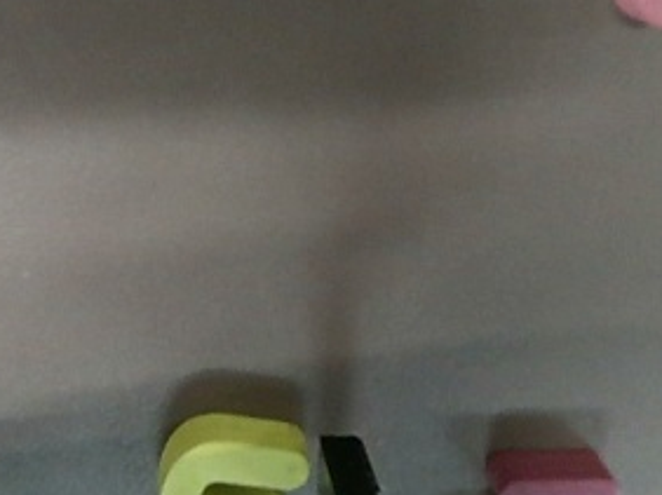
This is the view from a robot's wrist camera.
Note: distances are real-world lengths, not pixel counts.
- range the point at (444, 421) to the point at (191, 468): 4.6cm
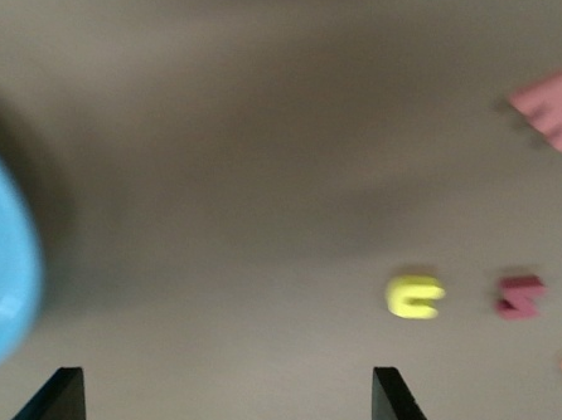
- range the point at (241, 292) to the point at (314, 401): 10.5cm
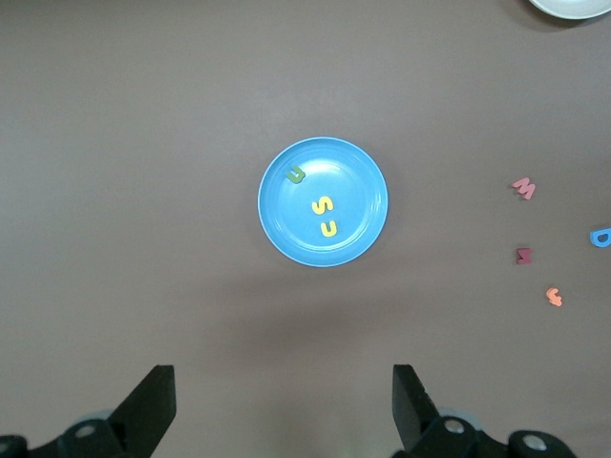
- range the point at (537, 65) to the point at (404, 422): 61.8cm
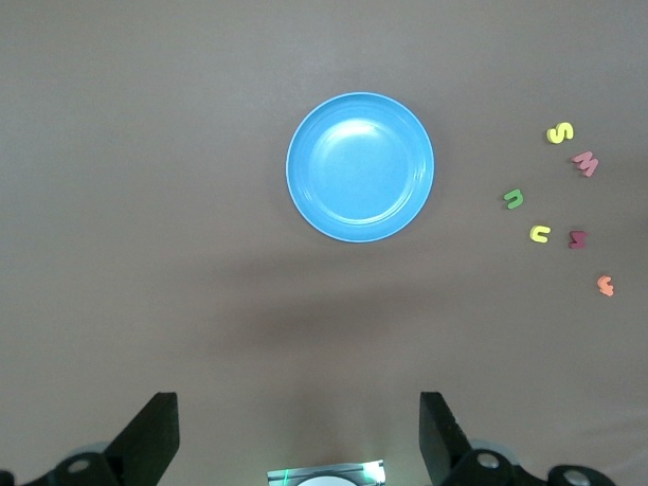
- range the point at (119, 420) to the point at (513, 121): 74.5cm
